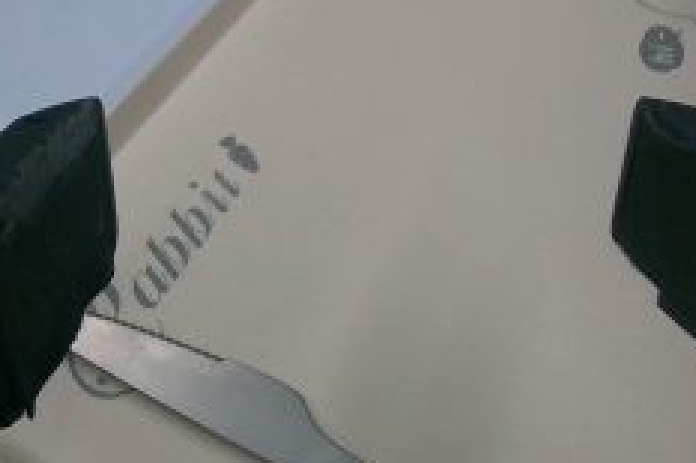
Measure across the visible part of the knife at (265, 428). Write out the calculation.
Real size ≈ 2.0 cm
Opposite edges: (254, 455), (284, 387)
Size in pixels = sqrt((284 - 254)^2 + (455 - 387)^2) = 74 px
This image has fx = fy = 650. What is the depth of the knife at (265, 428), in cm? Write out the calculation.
Distance = focal length * real size / size in pixels = 650 * 2.0 / 74 = 17.6 cm
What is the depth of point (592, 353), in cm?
19.9
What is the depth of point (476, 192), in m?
0.237
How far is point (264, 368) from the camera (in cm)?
19.3
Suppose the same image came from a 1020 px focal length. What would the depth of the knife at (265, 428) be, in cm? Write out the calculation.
Distance = focal length * real size / size in pixels = 1020 * 2.0 / 74 = 27.6 cm
